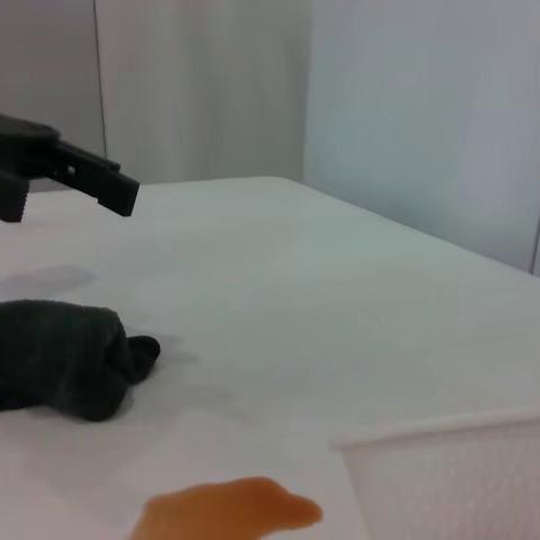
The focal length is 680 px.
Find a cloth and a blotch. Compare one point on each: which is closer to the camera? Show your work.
Cloth: at (44, 366), depth ≈ 32.9 cm
Blotch: at (226, 509), depth ≈ 27.2 cm
Comparison: 27.2 < 32.9
Closer to the camera: blotch
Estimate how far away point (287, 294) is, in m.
0.492
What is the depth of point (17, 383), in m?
0.331
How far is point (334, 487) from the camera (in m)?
0.289
